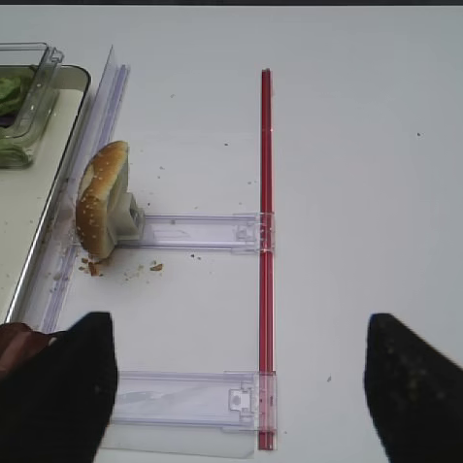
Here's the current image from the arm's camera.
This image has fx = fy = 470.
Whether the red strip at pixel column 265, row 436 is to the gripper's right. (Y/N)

Y

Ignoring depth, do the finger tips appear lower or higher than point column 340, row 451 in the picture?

higher

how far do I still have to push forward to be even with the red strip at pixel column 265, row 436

roughly 14.0 cm

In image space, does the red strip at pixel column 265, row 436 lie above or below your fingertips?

below

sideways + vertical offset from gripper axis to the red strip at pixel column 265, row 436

right: 1.7 cm, then down: 17.4 cm

